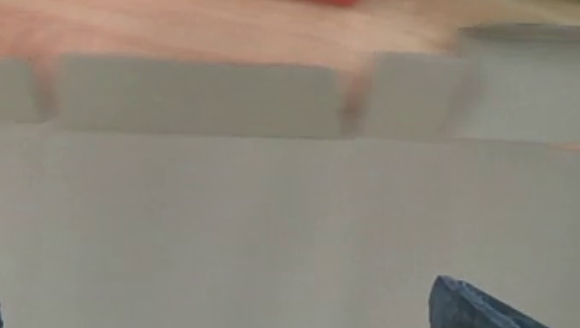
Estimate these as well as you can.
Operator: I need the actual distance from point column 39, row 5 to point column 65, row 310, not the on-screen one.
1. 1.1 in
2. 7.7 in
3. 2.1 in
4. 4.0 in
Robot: 2
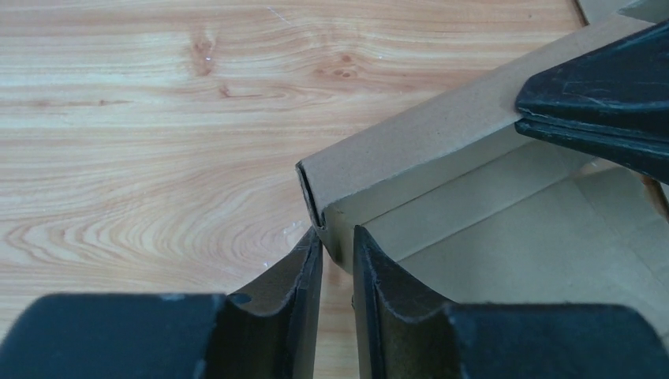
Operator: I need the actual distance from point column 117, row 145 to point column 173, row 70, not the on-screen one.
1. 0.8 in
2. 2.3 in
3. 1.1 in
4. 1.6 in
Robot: 2
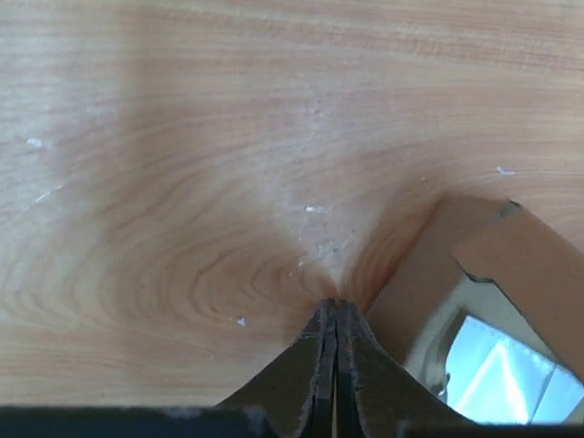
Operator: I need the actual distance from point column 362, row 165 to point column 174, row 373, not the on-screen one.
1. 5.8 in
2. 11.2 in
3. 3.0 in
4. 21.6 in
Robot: 3
